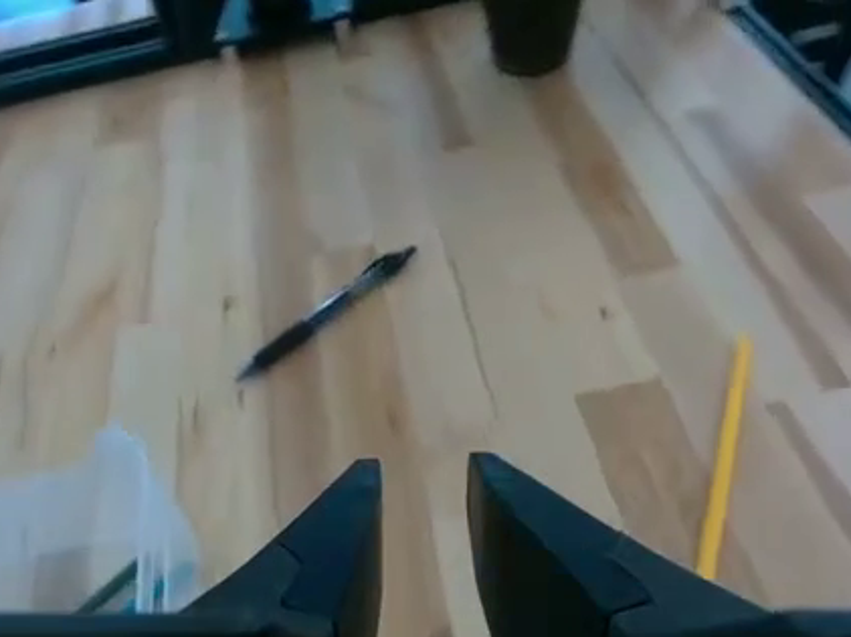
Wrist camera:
**Which direction, left or right, aligns the end effector with the yellow pencil at [728, 437]? Tell me briefly.**
right

**What is the forward (approach-axis) distance from the jaw tips to the yellow pencil at [728, 437]? Use m. Tell me briefly.**
Still 0.192m.

**Distance from the end of the fingers to the black pen at [383, 269], please. Use m. Tell me briefly.**
Roughly 0.322m.

